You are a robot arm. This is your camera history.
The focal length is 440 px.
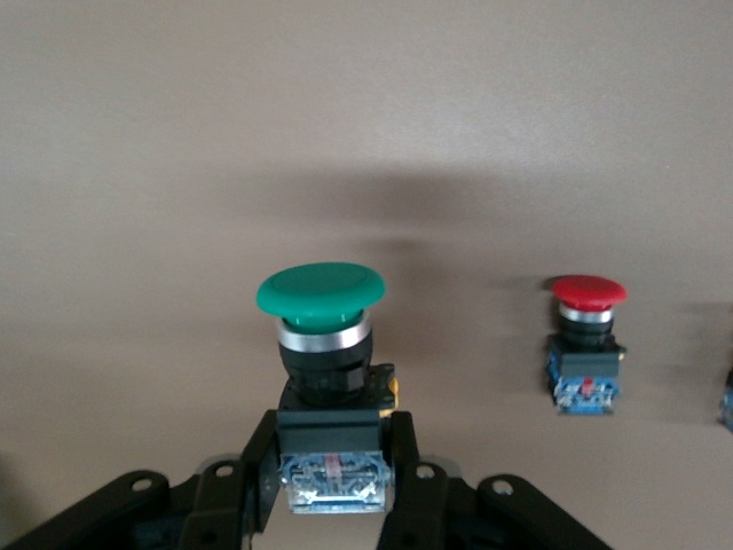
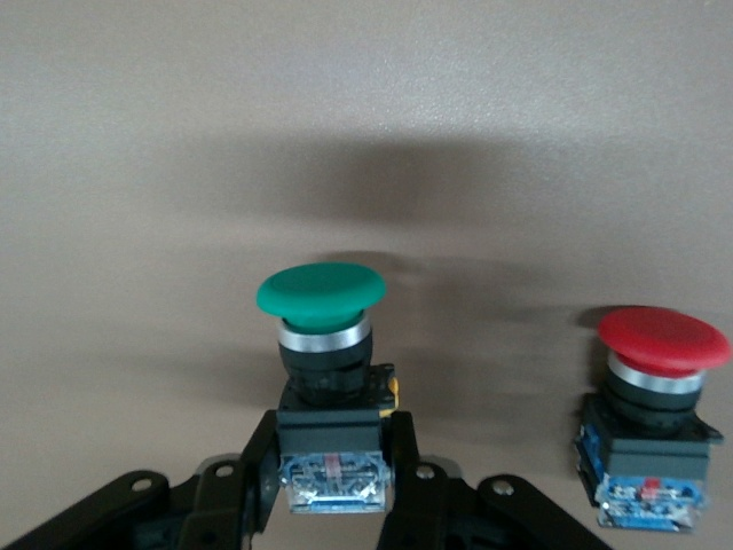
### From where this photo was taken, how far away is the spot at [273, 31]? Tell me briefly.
Its depth is about 16.1 cm.

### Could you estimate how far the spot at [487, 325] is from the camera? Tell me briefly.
About 18.0 cm from the camera.

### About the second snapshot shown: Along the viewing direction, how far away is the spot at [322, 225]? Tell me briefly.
That's 17.8 cm.

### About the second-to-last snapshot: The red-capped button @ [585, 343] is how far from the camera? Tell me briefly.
Around 25.2 cm.

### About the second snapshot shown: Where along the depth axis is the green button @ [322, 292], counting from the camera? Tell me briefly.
It's 13.1 cm away.

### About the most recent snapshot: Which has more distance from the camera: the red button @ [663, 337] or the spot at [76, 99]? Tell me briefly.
My answer is the spot at [76, 99].

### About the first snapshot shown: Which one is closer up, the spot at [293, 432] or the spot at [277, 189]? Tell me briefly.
The spot at [293, 432] is nearer.

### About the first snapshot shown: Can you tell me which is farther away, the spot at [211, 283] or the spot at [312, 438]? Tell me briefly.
The more distant is the spot at [211, 283].

